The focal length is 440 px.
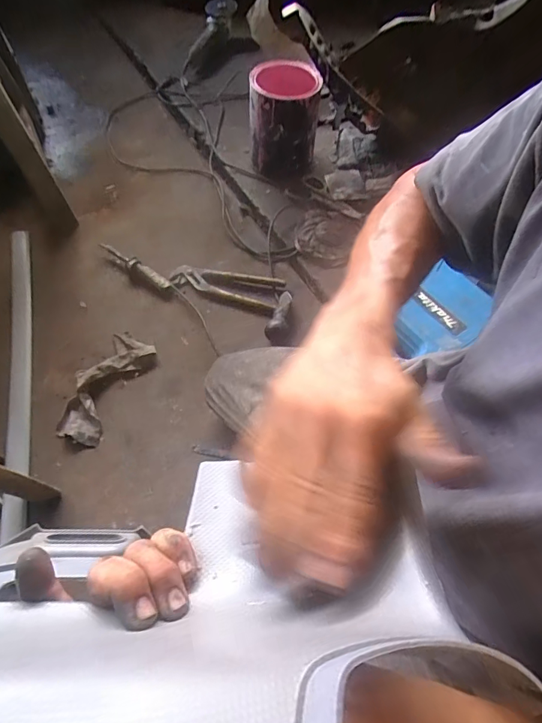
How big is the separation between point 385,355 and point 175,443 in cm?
55.5

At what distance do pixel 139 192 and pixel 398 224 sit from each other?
85.4 centimetres

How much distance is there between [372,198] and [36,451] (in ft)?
2.874

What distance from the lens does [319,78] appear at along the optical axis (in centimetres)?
93.9

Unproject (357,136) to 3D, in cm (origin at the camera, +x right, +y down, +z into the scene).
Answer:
(21.4, -55.7, 109.2)

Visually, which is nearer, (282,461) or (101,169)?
(282,461)

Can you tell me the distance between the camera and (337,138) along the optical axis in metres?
1.092

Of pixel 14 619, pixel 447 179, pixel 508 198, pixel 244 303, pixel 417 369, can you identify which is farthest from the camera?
pixel 244 303

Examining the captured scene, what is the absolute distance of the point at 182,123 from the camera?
48.37 inches

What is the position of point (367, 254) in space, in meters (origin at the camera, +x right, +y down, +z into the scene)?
(0.078, -0.087, 0.357)

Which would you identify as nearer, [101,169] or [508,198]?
[508,198]

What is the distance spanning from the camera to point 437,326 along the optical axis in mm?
762

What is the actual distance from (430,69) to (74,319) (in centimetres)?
98.3

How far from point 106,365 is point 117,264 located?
0.833 ft

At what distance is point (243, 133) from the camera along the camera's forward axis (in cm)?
115.8

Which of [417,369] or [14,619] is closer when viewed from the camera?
[14,619]

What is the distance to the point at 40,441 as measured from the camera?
0.754 metres

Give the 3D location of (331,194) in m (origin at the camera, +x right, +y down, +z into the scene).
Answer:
(0.144, -0.394, 1.041)

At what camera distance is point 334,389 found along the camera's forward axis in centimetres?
25.0

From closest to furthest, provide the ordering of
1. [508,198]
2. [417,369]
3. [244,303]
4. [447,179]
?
1. [508,198]
2. [447,179]
3. [417,369]
4. [244,303]

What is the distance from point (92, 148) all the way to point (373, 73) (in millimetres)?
720

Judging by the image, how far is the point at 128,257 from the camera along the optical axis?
0.936m

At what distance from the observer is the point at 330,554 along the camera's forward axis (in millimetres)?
215
